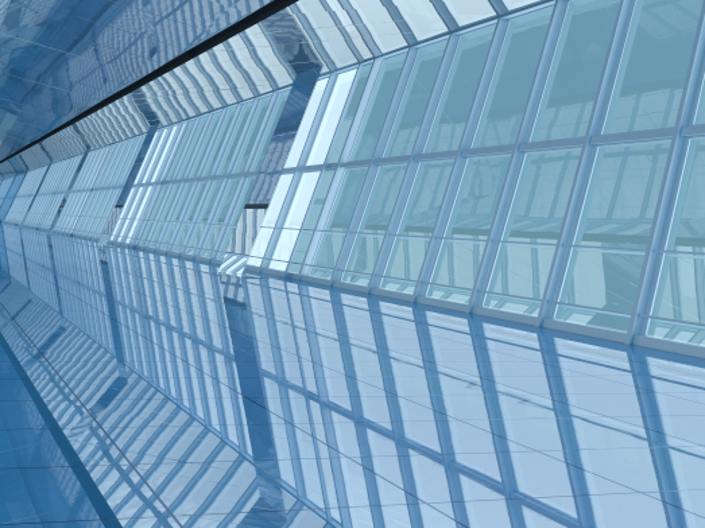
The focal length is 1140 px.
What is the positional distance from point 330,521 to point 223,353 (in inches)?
221

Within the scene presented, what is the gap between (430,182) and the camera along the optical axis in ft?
128

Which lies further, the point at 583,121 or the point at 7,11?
the point at 583,121

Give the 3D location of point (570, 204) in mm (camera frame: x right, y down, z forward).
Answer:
(2707, -684, 14706)

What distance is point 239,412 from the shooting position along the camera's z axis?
7310mm

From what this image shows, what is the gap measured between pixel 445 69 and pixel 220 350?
11114 millimetres

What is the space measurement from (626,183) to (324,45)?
2287 centimetres

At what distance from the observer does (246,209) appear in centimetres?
2595

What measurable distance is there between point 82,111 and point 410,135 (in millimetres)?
12992

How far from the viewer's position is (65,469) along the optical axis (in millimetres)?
5613

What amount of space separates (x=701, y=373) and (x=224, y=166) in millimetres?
46886

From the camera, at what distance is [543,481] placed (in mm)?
5682

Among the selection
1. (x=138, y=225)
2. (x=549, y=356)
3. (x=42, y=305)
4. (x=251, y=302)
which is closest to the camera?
(x=549, y=356)

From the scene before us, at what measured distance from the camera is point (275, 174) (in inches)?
975

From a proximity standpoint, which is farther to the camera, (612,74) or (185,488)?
(612,74)

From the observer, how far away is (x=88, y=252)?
35393 millimetres

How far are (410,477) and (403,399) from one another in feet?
7.96

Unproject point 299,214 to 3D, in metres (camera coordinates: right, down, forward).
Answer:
(-1.07, -0.99, 24.53)

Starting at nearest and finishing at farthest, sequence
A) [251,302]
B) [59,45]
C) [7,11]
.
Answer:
1. [251,302]
2. [7,11]
3. [59,45]

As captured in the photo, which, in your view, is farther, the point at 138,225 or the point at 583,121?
the point at 138,225

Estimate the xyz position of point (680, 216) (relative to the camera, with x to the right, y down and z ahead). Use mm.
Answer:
(11502, -1477, 41439)

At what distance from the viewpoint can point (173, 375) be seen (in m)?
8.87

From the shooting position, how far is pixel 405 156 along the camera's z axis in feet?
68.6
